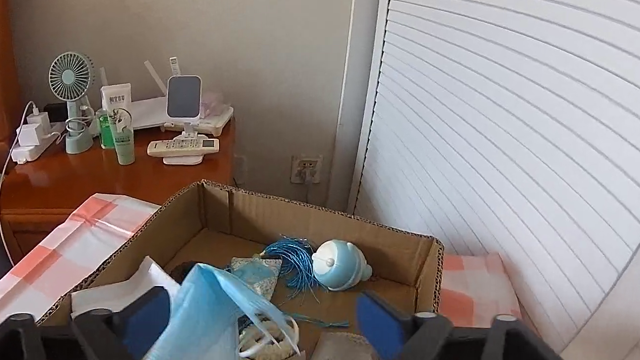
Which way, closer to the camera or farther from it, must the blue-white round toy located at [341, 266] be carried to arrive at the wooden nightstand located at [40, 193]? farther
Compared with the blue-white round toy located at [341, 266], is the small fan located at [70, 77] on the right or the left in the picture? left
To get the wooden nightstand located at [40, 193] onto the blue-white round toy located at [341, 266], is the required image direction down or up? down
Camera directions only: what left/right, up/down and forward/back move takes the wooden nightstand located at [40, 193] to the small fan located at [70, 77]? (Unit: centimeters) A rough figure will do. 2 to the right; 24 up; 5 forward
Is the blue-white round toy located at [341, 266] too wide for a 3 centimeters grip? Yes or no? yes
